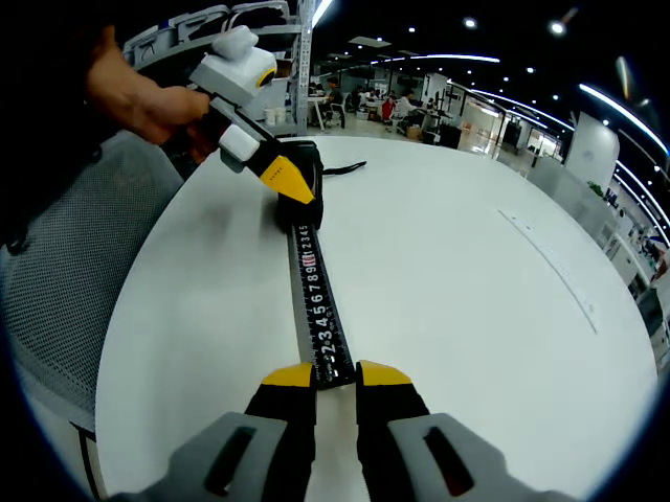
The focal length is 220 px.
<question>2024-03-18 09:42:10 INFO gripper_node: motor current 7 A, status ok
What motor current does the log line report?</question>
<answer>7 A</answer>
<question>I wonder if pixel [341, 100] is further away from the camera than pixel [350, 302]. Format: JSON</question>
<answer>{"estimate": true}</answer>
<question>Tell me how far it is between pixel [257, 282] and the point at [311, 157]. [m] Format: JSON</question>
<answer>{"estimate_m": 0.131}</answer>
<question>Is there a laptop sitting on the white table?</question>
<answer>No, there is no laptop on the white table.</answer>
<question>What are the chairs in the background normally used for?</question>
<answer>They are normally used for sitting on.</answer>
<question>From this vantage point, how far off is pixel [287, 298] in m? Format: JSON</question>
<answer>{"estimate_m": 0.171}</answer>
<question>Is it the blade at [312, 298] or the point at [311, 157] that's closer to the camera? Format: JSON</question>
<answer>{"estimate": "blade"}</answer>
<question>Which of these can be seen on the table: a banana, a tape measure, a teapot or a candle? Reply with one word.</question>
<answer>Ruler-like tape measure is not one word, so: tape</answer>
